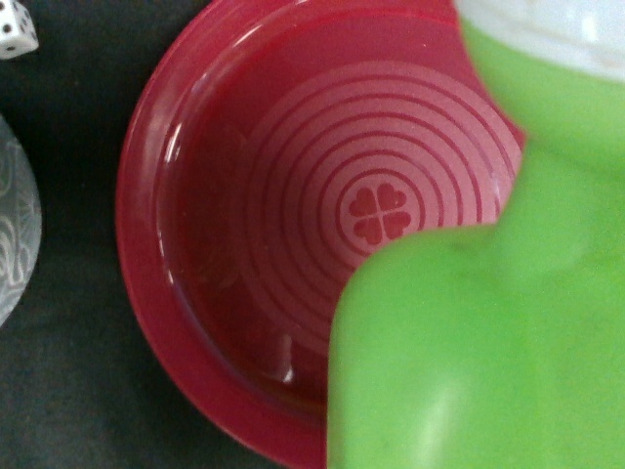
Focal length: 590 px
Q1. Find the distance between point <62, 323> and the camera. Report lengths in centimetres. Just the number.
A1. 22.7

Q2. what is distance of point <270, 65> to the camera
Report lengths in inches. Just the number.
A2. 8.7

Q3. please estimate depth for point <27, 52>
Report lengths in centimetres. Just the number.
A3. 22.4

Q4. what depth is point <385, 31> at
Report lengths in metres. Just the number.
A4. 0.220

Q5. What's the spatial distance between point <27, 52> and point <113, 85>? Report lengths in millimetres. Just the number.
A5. 35

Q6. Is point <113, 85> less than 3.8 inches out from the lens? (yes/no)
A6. no

